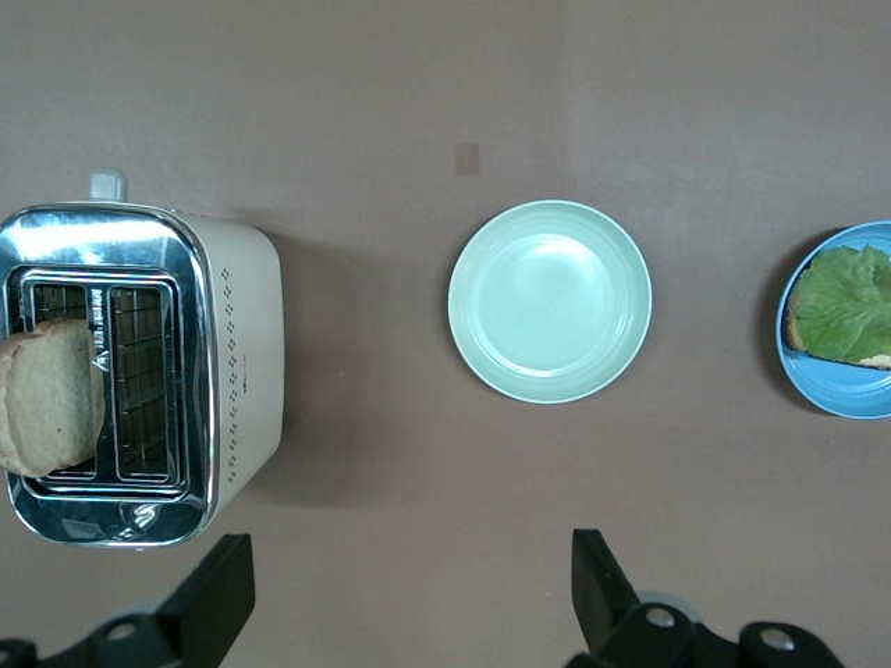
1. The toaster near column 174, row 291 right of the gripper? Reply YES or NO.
NO
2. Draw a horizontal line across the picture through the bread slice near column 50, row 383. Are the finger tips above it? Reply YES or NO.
NO.
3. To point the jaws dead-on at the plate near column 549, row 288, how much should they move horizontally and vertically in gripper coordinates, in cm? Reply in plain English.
The in-plane displacement from the gripper axis to the plate near column 549, row 288 amounts to 10.9 cm right and 8.0 cm up.
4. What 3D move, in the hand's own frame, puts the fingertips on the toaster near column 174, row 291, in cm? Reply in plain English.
In the end effector's own frame, reaching the toaster near column 174, row 291 takes a move of 17.8 cm left, 7.7 cm up and 21.0 cm forward.
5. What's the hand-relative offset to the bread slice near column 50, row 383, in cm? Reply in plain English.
25.8 cm left, 1.6 cm up and 19.6 cm forward to reach the bread slice near column 50, row 383.
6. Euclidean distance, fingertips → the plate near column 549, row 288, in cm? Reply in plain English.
It's 40.9 cm.
